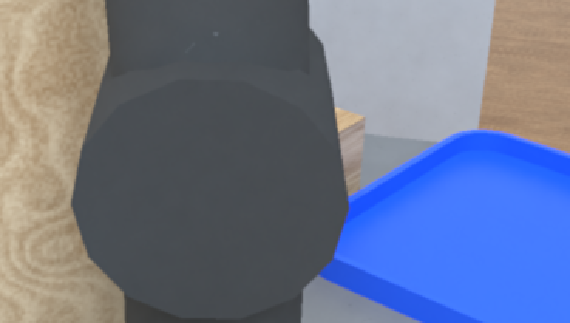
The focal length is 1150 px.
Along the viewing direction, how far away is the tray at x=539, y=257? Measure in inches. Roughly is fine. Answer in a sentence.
The tray at x=539, y=257 is at a depth of 24 inches.
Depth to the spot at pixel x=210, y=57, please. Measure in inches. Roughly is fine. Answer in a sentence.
From the viewpoint of this photo, the spot at pixel x=210, y=57 is 13 inches away.
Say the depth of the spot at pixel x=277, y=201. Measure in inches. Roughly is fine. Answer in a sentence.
The spot at pixel x=277, y=201 has a depth from the camera of 13 inches.
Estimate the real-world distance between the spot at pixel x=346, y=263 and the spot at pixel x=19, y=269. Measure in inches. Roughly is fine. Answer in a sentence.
The segment joining the spot at pixel x=346, y=263 and the spot at pixel x=19, y=269 has a length of 7 inches.
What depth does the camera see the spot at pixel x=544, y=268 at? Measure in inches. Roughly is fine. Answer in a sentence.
The z-distance from the camera to the spot at pixel x=544, y=268 is 24 inches.
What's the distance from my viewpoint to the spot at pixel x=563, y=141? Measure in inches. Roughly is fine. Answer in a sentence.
In camera coordinates, the spot at pixel x=563, y=141 has a depth of 95 inches.
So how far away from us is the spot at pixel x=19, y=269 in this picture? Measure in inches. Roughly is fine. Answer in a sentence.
The depth of the spot at pixel x=19, y=269 is 17 inches.
